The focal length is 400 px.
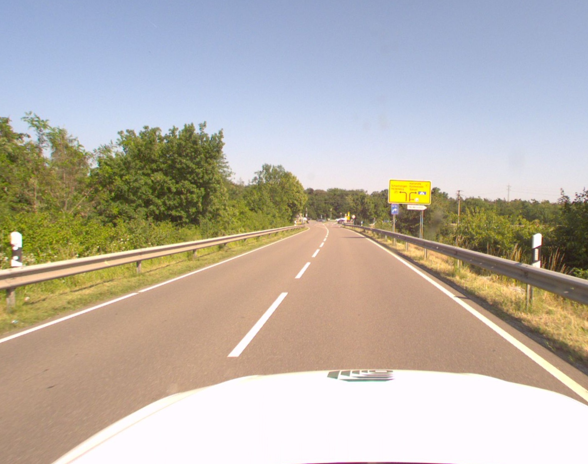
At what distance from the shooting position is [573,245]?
435 inches

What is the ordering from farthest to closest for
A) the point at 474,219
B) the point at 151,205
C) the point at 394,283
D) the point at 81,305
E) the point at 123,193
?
the point at 151,205 → the point at 123,193 → the point at 474,219 → the point at 394,283 → the point at 81,305

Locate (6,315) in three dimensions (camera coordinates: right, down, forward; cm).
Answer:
(-440, 128, 712)

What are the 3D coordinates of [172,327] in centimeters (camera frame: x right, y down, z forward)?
(-169, 135, 621)

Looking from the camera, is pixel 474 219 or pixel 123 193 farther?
pixel 123 193

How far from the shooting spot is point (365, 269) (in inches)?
467

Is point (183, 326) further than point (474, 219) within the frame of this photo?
No

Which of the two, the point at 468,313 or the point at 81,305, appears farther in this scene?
the point at 81,305

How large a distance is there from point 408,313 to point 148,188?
2095 cm

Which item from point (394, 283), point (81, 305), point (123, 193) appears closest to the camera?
point (81, 305)

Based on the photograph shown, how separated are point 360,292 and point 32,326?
5.44 meters

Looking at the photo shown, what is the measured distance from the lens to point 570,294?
4.70 metres

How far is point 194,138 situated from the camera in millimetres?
23795

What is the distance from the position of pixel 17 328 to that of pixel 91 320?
91 cm

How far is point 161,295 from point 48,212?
22.0 feet

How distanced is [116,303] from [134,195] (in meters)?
16.6

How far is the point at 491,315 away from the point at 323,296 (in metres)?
3.22

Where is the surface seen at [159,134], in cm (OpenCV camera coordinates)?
(-813, -600, 2637)

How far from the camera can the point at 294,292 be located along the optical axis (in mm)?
8497

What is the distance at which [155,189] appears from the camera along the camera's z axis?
23.6 metres

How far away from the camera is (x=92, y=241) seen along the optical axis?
44.1 feet

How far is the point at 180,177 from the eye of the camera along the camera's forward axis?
24.4 metres

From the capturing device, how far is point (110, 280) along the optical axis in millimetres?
10696
